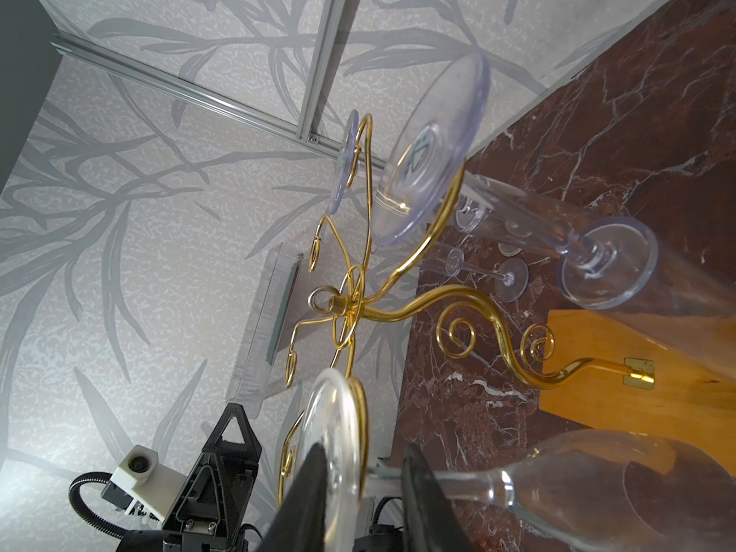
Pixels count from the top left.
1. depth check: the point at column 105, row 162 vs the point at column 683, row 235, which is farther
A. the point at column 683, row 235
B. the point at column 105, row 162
B. the point at column 105, row 162
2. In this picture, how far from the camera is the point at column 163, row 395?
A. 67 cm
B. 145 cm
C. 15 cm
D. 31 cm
A. 67 cm
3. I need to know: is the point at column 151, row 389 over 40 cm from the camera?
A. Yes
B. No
A. Yes
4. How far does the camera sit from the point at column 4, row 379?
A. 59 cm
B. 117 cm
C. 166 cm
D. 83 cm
A. 59 cm
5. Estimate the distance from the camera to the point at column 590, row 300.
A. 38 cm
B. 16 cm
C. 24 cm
B. 16 cm
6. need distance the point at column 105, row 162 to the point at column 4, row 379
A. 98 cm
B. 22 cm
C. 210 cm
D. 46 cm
D. 46 cm
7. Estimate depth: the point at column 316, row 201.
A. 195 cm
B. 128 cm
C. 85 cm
C. 85 cm
